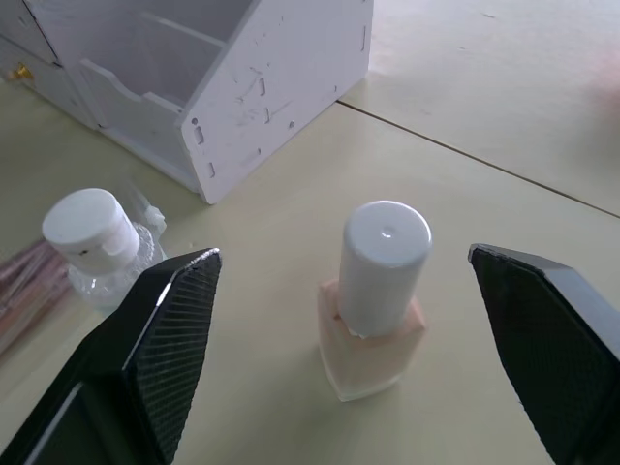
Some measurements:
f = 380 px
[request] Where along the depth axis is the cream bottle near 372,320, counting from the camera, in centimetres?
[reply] 12.1
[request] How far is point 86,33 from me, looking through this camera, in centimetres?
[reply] 24.3
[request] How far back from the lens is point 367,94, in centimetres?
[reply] 32.2
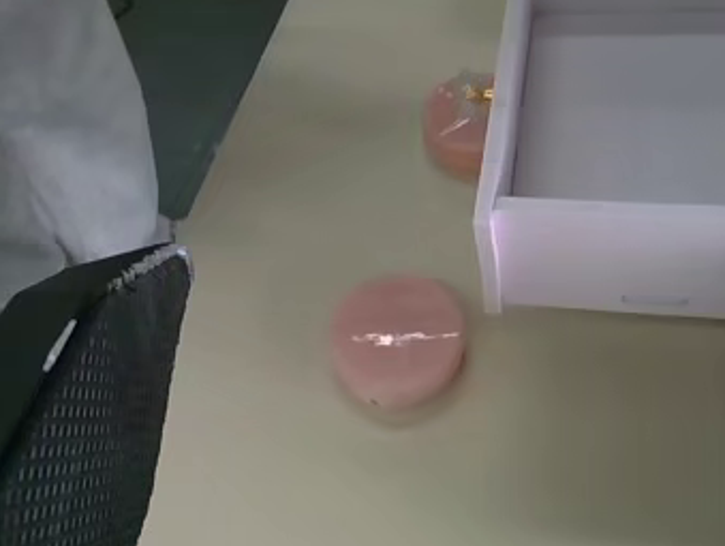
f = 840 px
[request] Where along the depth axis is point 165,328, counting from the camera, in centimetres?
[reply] 9.4
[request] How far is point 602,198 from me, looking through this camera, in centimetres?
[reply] 27.2
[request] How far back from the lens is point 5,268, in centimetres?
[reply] 93.5
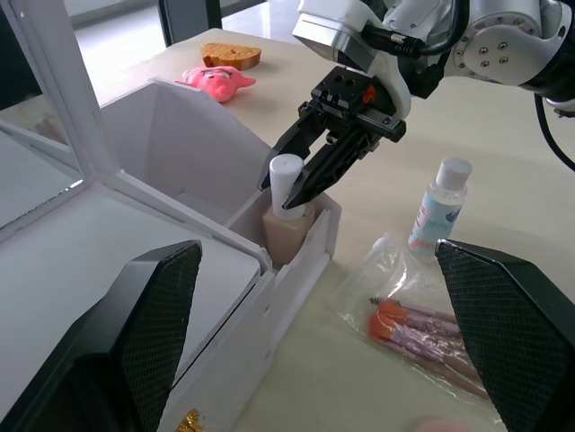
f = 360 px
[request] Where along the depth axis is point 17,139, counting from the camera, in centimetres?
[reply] 20.3
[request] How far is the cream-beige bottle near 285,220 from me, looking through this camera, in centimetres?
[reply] 26.2
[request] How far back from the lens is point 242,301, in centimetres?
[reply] 16.8
